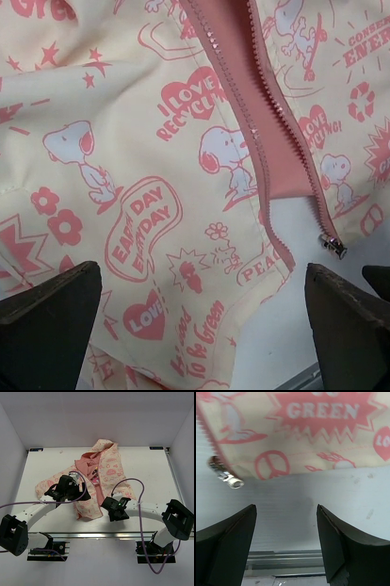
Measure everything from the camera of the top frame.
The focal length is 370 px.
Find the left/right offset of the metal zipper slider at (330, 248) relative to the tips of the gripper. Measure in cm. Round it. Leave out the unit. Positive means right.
+10

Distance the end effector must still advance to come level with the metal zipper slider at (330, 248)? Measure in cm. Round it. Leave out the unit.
11

